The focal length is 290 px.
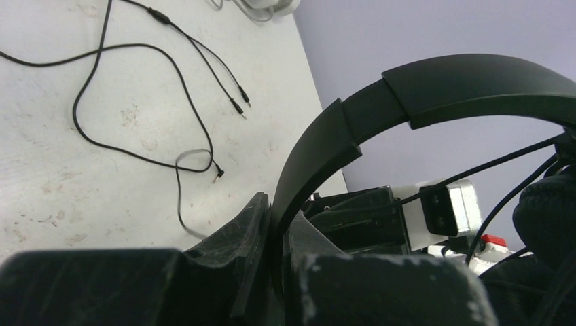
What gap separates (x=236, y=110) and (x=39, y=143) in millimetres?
310

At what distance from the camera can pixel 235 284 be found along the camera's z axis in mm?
54

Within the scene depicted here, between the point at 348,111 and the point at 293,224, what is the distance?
0.042 metres

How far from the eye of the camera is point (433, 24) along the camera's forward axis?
2.139 feet

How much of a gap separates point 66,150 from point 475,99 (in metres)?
0.411

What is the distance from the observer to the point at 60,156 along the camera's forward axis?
0.339 m

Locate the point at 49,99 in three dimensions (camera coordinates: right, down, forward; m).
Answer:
(-0.276, -0.078, 0.338)

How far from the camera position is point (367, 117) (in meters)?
0.075

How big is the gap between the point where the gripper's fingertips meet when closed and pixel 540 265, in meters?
0.141

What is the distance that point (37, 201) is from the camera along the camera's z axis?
317 mm

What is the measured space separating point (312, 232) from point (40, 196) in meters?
0.359

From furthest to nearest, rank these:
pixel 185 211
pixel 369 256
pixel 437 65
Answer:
pixel 185 211 > pixel 437 65 > pixel 369 256

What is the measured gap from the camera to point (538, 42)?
56.6 cm

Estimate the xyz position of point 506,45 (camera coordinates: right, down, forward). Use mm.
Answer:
(451, -247, 594)

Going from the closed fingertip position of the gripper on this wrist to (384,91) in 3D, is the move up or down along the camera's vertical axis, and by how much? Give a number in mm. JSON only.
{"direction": "up", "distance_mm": 37}

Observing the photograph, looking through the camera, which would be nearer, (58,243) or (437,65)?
(437,65)

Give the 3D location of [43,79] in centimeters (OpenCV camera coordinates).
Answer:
(-28.1, -10.0, 33.6)

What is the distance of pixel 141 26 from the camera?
0.438m

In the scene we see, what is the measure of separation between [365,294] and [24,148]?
40.8 cm

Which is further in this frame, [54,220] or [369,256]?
[54,220]

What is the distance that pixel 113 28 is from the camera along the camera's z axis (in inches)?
15.94

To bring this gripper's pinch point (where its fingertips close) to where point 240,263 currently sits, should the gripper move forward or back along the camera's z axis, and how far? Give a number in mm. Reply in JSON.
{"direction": "back", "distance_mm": 85}

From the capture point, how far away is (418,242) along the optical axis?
0.257m

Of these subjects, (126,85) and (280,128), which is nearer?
(126,85)

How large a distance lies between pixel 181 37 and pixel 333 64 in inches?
17.77

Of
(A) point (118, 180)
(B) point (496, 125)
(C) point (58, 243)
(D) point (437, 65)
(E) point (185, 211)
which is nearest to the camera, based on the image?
(D) point (437, 65)

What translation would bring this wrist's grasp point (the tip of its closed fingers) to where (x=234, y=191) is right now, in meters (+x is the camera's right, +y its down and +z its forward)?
(-0.088, 0.028, 0.384)
